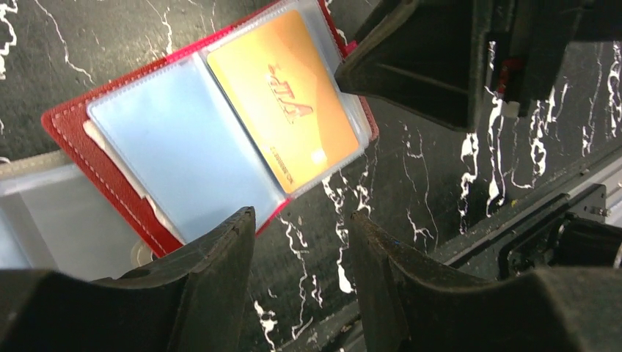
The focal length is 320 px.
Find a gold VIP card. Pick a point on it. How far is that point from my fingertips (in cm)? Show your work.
Where the fingertips would meet: at (300, 216), depth ≈ 14.9 cm
Gold VIP card: at (266, 66), depth ≈ 16.6 cm
Ahead = object depth − fingertip depth = 16.6 − 14.9 = 1.7 cm
Right of the fingertips ≈ -1.8 cm
Down from the fingertips ≈ -7.7 cm
Straight-line distance = √(ahead² + right² + down²) = √(1.7² + (-1.8)² + (-7.7)²) = 8.1 cm
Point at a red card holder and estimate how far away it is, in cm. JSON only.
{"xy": [63, 120], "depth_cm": 12.1}
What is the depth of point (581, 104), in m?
0.351
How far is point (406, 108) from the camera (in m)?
0.162
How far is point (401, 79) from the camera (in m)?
0.155
